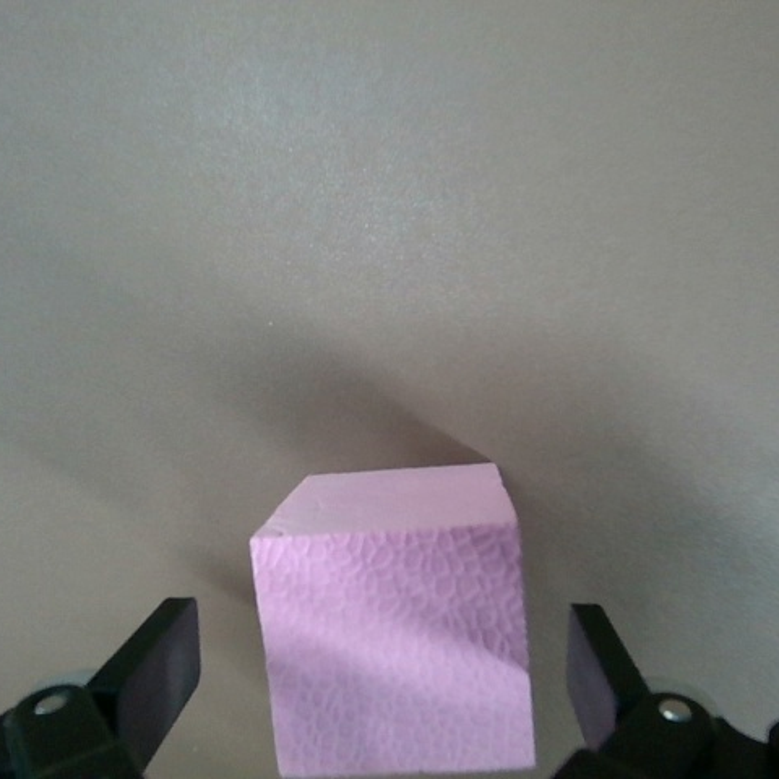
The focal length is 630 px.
**From the wrist camera view, how far is the purple block at (388, 575) from the fingertips? Roughly is fine. Don't use digits.**
Three centimetres.

